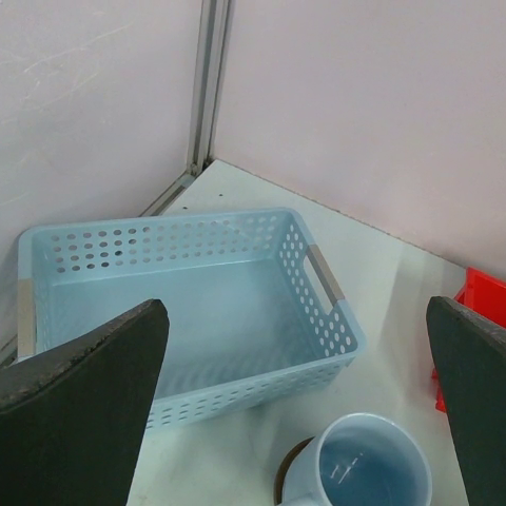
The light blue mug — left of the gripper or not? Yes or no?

no

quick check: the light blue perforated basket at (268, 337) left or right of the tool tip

Looks like left.

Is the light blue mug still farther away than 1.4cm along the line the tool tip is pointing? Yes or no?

yes

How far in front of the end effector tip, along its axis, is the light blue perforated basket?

18.4cm or so.

